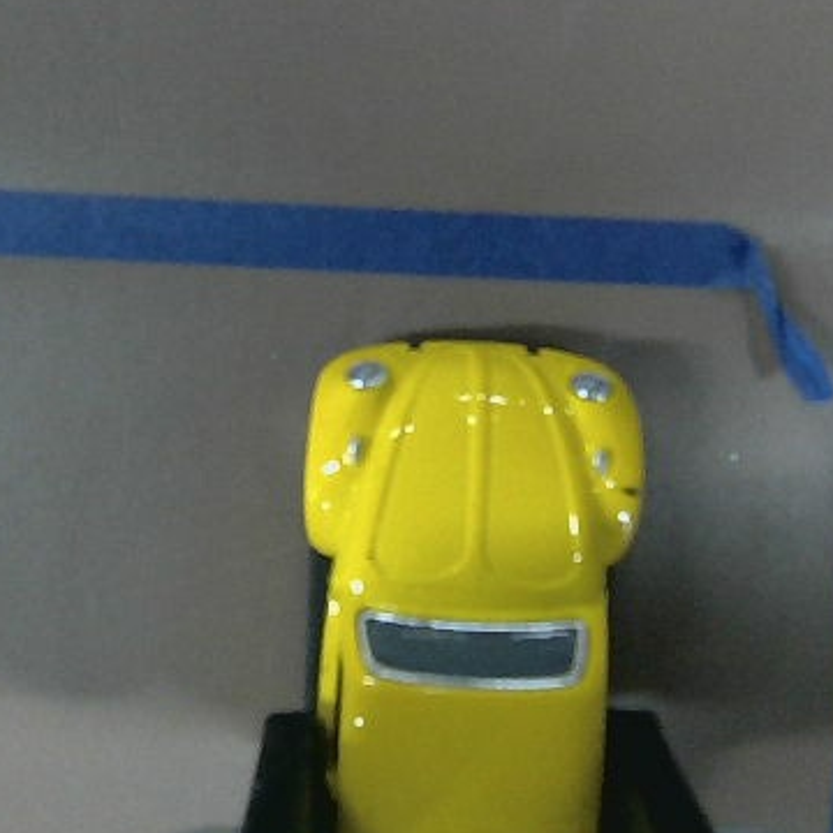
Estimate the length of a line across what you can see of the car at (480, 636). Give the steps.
Physical size ~ 3.8 cm
Edges: (322, 636), (609, 636)
Size in pixels = 609 - 322 = 287 px
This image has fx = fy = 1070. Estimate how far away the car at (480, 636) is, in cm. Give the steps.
Distance from the camera = focal length * physical size / size in pixels = 1070 * 3.8 / 287 = 14.2 cm
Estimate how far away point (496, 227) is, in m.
0.17
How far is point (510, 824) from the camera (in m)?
0.14
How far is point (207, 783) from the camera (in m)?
0.18
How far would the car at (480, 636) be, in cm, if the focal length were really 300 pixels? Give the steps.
Distance from the camera = focal length * physical size / size in pixels = 300 * 3.8 / 287 = 4.0 cm
